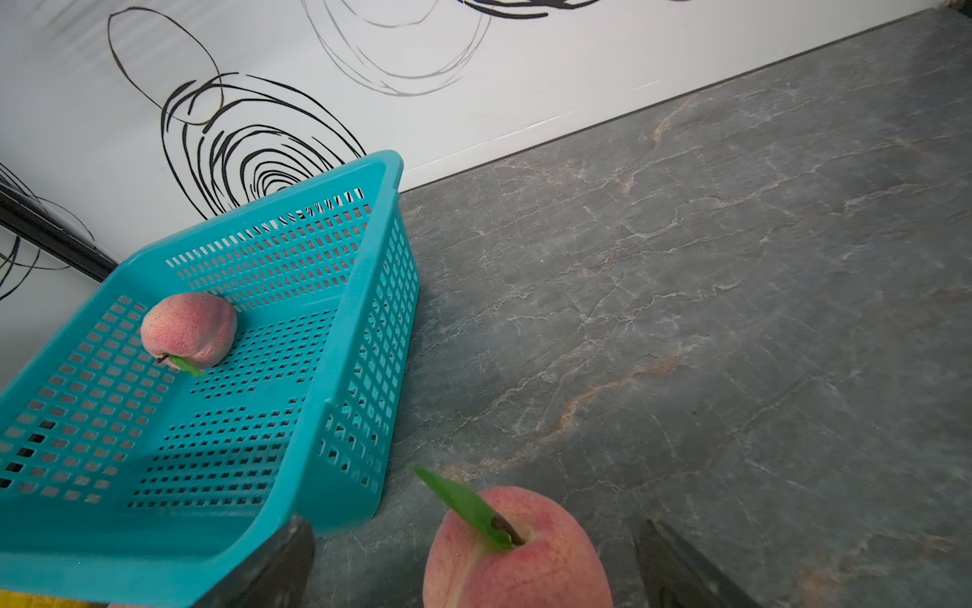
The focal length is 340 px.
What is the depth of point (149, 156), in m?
0.492
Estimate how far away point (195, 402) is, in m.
0.347
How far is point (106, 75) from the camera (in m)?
0.419
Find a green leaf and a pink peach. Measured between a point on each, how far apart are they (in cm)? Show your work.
Green leaf: pixel (180, 362), depth ≈ 33.2 cm
Pink peach: pixel (190, 324), depth ≈ 33.0 cm
Gap in the image plane ≈ 3.6 cm
Depth gap = 33.2 − 33.0 = 0.2 cm
Total distance = √(gap in the image plane² + depth gap²) = √(3.6² + 0.2²) = 3.6 cm
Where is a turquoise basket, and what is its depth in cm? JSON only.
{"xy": [157, 467], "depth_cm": 31.3}
